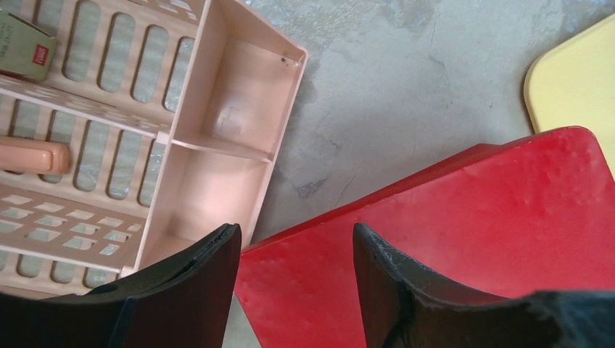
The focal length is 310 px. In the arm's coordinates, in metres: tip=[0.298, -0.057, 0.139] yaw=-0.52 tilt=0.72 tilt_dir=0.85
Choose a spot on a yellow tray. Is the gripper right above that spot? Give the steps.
Yellow tray: at (568, 90)
Going straight down, the gripper lands at: (277, 186)
Gap right in the picture ≈ 0.285 m
Gap up in the picture ≈ 0.088 m
Picture right, in the arm's axes = (cos(yaw), sin(yaw)) = (cos(-0.52), sin(-0.52)) = (0.868, -0.497)
Picture up, in the arm's axes = (-sin(yaw), cos(yaw)) = (0.497, 0.868)
Move = gap right · picture right + gap up · picture up = 0.285 · (0.868, -0.497) + 0.088 · (0.497, 0.868) = (0.291, -0.065) m
Target = tip + move = (0.298, -0.057) + (0.291, -0.065) = (0.589, -0.122) m
Length of the move = √(0.291² + (-0.065)²) = 0.298 m
Lined up (within 0.02 m)? 0.298 ≥ 0.02, so no
